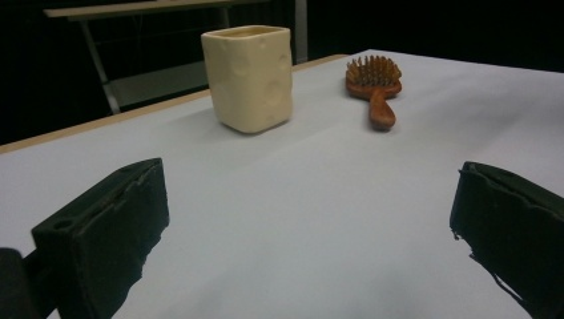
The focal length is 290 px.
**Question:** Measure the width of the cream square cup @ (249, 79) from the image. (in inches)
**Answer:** 3.8in

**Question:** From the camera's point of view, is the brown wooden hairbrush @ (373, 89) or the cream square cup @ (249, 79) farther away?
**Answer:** the brown wooden hairbrush

